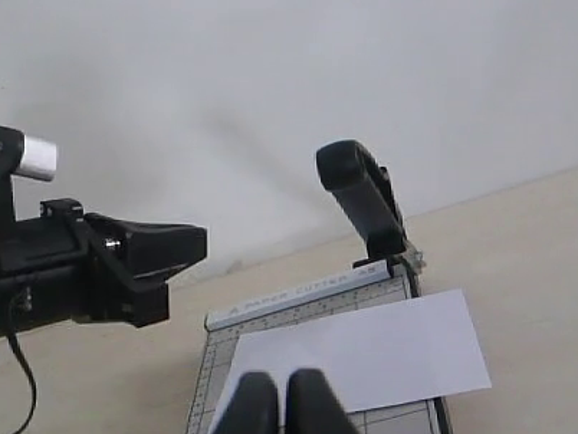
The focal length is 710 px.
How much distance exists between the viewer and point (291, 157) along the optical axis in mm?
691

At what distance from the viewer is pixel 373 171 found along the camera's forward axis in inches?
12.42

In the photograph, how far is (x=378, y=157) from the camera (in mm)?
686

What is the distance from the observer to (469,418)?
0.46 meters

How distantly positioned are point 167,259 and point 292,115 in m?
0.28

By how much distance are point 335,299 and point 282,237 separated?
0.18m

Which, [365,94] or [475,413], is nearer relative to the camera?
[475,413]

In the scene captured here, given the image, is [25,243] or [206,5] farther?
[206,5]

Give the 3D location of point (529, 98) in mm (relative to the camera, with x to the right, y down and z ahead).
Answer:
(219, -108, 651)

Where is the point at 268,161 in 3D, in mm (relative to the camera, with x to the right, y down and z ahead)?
(-20, -54, 694)

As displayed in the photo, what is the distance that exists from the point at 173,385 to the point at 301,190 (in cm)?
22.7

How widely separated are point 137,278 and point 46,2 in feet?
1.10

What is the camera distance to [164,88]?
0.66 m

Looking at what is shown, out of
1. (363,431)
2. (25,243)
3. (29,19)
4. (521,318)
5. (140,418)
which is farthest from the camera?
(29,19)

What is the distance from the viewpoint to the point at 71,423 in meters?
0.63

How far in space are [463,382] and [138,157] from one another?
1.313ft

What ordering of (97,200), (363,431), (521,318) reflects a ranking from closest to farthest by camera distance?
(363,431)
(521,318)
(97,200)

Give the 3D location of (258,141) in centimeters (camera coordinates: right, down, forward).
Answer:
(-3.0, -7.3, 68.4)

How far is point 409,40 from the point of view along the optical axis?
632 millimetres

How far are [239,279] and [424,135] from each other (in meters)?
0.24

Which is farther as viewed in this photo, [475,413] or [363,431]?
[475,413]

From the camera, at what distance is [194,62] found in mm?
651

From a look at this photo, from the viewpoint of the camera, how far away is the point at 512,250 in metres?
0.60
